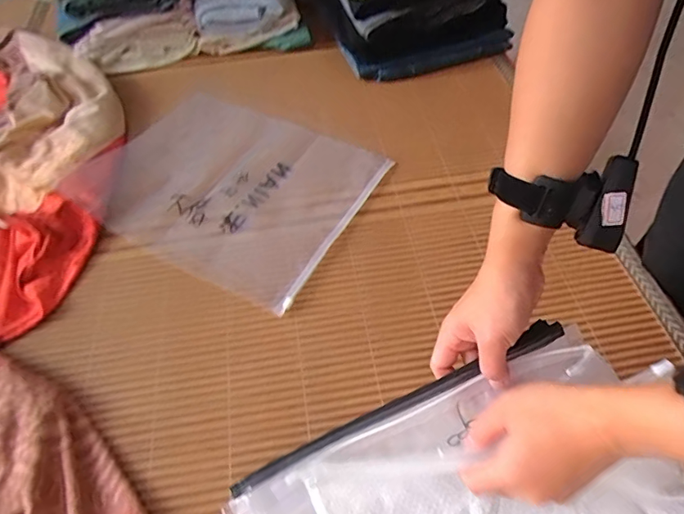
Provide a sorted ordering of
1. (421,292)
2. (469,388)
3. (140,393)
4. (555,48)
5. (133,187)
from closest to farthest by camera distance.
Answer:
(555,48), (469,388), (140,393), (421,292), (133,187)

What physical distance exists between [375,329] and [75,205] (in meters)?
0.42

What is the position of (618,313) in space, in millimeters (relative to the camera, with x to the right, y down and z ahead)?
(306, 62, 522)

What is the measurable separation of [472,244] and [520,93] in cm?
27.8

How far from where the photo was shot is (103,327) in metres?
0.53

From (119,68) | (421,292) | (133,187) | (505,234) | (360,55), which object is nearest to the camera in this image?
(505,234)

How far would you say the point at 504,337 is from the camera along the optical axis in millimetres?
354

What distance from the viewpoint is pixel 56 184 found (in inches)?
25.52

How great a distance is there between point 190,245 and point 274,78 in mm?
392

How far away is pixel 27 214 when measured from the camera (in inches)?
24.01

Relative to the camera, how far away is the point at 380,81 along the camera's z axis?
808 millimetres

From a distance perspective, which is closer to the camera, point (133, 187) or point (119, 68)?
point (133, 187)

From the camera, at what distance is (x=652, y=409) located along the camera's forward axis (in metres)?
0.27

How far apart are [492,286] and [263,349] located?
10.49 inches

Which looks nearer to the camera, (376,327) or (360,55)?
(376,327)

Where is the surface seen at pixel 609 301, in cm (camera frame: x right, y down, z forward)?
(30.1, 5.0, 53.0)

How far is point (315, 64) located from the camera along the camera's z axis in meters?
0.87

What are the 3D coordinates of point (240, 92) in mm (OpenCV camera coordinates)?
(-178, -288, 822)

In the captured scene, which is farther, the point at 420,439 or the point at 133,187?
the point at 133,187

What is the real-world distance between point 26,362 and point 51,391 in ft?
0.25

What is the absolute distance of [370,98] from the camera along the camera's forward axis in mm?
785

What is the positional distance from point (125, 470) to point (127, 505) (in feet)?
0.12

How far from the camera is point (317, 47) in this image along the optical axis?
89.6 centimetres
